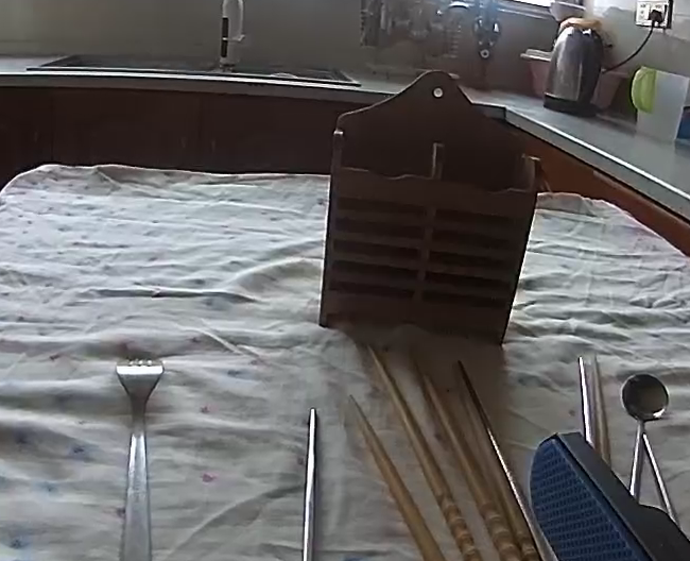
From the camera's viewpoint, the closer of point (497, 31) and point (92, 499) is point (92, 499).
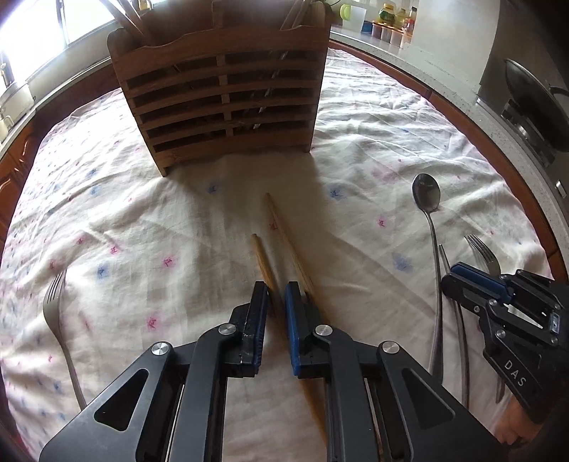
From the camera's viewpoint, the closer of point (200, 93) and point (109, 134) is point (200, 93).
